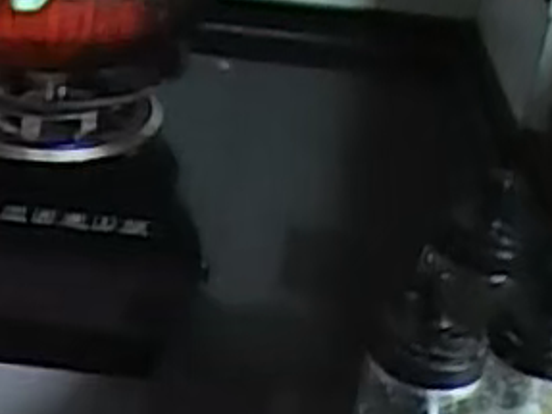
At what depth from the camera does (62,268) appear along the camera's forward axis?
0.845 metres

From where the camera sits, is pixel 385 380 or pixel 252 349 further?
pixel 252 349

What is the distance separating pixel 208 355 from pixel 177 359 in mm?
21

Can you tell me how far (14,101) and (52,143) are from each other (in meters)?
0.069

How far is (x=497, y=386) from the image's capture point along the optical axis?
0.658 m

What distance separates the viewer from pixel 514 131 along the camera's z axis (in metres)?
1.119

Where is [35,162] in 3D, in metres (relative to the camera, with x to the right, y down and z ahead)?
(-0.193, -0.036, 0.928)

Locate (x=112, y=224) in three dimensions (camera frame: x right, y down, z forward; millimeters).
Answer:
(-120, 13, 850)

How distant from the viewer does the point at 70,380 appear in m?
0.773

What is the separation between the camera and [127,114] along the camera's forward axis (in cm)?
97.5

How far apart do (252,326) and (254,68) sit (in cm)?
59.3

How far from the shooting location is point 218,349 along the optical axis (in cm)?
78.2

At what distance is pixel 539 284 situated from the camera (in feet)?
2.074

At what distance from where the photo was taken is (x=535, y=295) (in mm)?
635

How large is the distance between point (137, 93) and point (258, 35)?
384 mm

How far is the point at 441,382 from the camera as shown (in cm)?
61.4

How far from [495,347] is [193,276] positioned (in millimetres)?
260

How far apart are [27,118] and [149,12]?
4.93 inches

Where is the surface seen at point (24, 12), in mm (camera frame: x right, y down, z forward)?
(-165, -127, 756)
